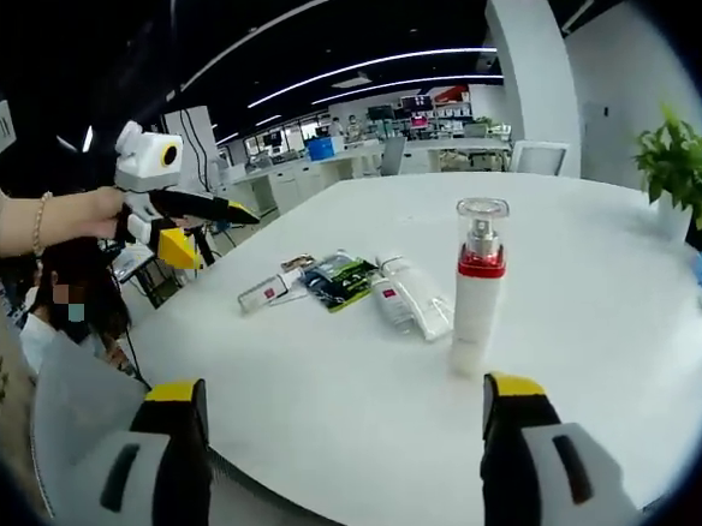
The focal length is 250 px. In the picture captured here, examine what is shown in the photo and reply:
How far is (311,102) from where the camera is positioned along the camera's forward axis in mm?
4834

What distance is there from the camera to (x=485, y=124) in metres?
3.319

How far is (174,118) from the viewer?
3.093 meters

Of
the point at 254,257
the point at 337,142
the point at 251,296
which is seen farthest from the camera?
the point at 337,142

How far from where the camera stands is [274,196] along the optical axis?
10.139 feet

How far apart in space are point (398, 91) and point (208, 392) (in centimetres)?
606.1

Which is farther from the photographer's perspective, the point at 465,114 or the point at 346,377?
the point at 465,114

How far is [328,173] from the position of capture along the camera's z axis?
108.14 inches

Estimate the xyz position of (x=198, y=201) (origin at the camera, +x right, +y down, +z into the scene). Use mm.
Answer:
(-184, -77, 261)

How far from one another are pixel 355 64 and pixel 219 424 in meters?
5.332

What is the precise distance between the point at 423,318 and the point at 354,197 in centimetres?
69.1

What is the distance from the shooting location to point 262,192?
368.3 cm

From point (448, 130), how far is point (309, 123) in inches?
119.84

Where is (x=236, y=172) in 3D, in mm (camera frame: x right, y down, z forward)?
(-1729, -1389, 3382)

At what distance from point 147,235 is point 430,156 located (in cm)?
250.4

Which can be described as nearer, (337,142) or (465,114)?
(337,142)

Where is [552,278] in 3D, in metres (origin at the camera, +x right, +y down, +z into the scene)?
(0.310, 0.021, 0.297)

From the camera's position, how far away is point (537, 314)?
252mm

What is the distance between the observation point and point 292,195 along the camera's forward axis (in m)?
2.957

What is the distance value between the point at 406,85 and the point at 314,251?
226.47 inches

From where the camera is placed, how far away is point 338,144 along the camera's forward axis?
2975mm

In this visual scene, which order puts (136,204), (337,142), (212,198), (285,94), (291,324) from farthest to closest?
1. (285,94)
2. (337,142)
3. (291,324)
4. (212,198)
5. (136,204)

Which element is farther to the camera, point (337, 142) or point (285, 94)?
point (285, 94)
